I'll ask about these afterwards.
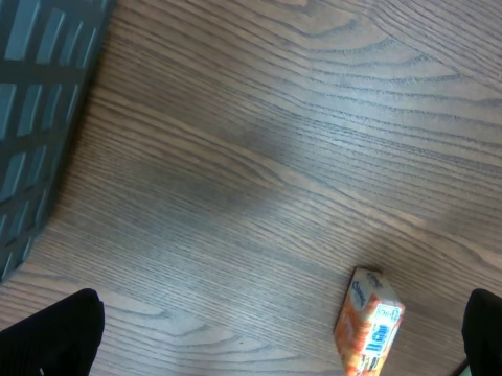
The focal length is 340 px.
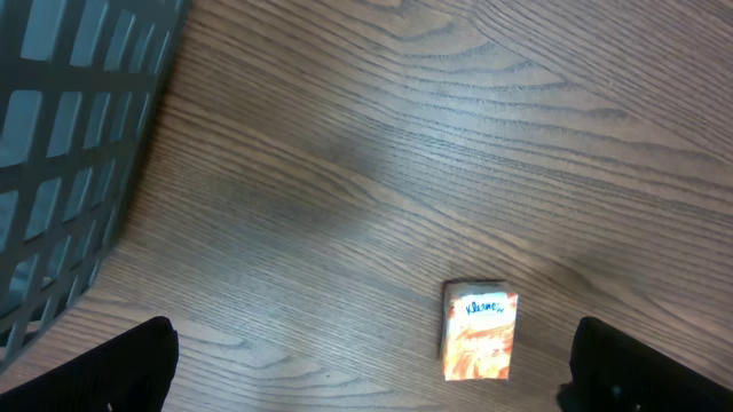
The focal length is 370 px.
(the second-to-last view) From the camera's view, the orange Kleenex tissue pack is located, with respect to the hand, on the right.
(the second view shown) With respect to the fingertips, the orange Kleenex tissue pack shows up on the right side of the frame.
